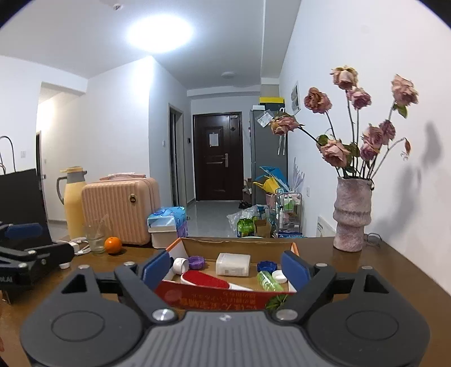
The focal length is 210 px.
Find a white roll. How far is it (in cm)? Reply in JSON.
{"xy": [180, 265], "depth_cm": 50.6}
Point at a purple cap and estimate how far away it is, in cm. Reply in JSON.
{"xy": [196, 262], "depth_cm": 55.0}
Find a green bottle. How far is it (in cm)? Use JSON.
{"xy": [269, 281], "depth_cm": 44.0}
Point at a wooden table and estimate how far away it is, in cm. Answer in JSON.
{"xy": [395, 271], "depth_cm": 43.4}
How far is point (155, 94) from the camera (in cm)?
282.4
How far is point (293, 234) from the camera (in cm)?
205.4
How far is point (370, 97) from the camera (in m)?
0.37
